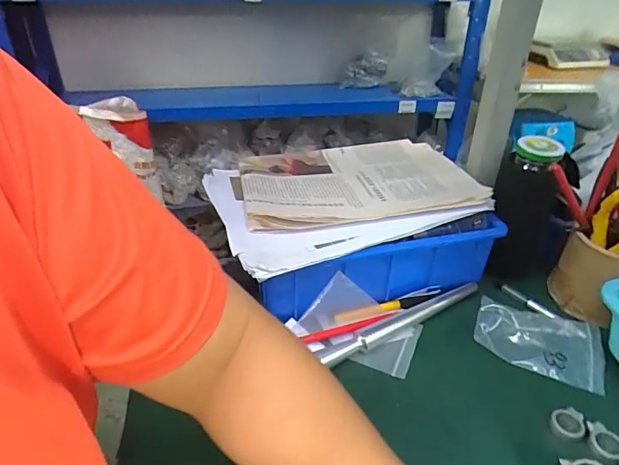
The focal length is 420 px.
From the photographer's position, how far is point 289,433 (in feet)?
0.82

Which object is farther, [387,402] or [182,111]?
[182,111]

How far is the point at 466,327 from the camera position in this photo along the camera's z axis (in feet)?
1.50

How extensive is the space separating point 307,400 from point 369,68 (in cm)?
233.9

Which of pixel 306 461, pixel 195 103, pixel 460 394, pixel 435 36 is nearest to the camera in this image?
pixel 306 461

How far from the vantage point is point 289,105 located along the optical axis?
2470 mm

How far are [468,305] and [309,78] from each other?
2.54 metres

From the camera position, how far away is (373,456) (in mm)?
259

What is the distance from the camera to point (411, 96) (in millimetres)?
1994

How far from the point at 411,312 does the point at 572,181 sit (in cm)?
24.6

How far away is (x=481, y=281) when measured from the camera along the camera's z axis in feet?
1.75

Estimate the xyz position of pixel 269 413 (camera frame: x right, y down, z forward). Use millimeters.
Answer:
(-24, 109, 253)

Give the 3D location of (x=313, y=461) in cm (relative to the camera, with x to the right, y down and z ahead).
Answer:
(0.3, 13.4, 24.6)

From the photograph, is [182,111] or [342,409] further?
[182,111]

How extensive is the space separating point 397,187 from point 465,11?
125.4 cm

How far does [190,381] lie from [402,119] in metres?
2.03

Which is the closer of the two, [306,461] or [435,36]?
[306,461]

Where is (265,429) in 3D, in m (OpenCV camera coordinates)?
(-0.026, 0.117, 0.251)

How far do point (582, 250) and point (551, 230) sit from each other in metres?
0.06

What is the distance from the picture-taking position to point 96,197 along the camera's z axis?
183 millimetres

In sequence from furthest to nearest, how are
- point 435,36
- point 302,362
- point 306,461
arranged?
point 435,36 > point 302,362 > point 306,461

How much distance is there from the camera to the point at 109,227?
18.5 centimetres

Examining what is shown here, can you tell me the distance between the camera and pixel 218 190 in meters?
0.57
